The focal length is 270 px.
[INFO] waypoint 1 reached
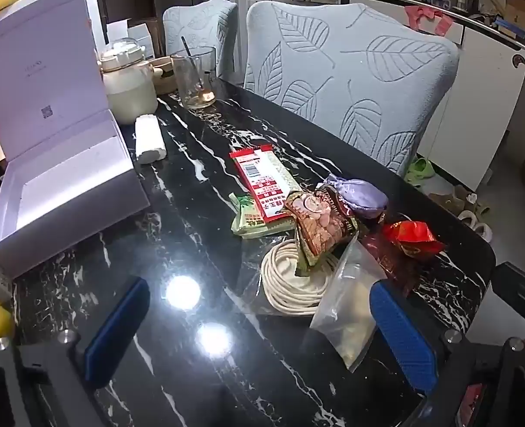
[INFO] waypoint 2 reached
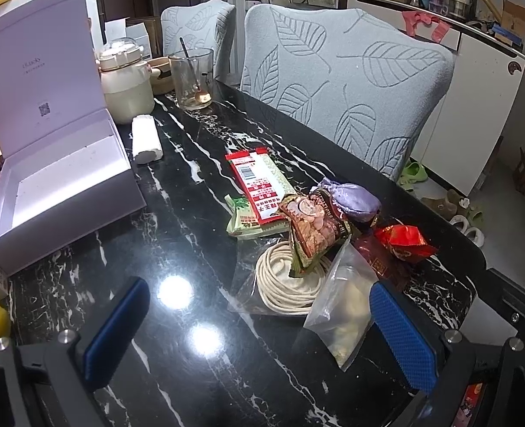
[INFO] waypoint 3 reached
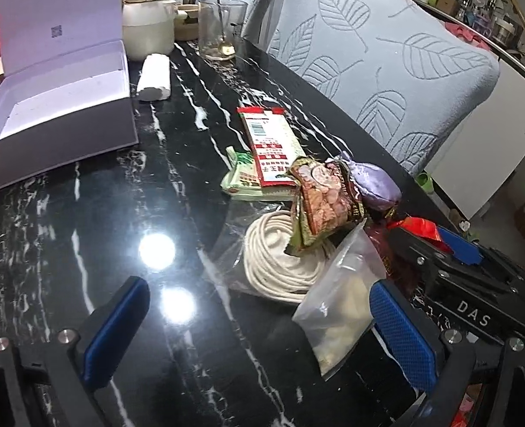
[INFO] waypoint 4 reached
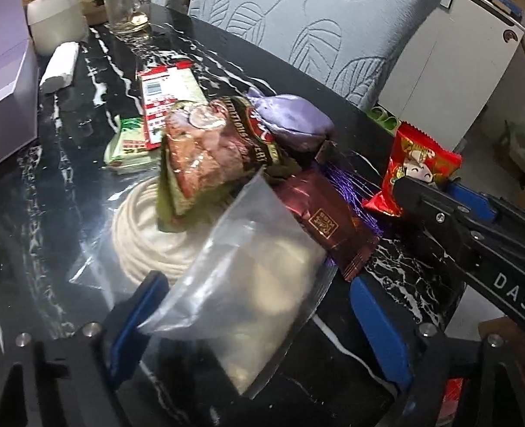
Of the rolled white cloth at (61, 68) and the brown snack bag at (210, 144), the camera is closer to the brown snack bag.
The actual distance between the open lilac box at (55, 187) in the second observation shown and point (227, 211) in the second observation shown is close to 11.2 in.
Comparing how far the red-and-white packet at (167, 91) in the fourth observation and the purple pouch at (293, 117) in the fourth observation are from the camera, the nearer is the purple pouch.
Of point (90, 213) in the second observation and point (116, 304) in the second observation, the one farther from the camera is point (90, 213) in the second observation.
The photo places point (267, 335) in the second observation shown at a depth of 8.1 in.
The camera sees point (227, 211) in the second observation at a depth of 11.8 in.
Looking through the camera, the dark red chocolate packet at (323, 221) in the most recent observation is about 5.9 in away.
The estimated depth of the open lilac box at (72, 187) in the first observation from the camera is 12.8 in.
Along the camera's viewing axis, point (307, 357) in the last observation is 4.8 in out.
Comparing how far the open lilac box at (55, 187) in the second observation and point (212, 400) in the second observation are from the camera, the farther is the open lilac box at (55, 187) in the second observation.
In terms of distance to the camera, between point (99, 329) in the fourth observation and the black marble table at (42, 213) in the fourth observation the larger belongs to the black marble table at (42, 213) in the fourth observation.
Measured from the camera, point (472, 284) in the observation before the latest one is 4.4 in away.
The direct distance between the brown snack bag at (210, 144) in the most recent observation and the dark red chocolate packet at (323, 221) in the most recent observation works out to 3.0 in.
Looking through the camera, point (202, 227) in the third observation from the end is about 11.1 in away.
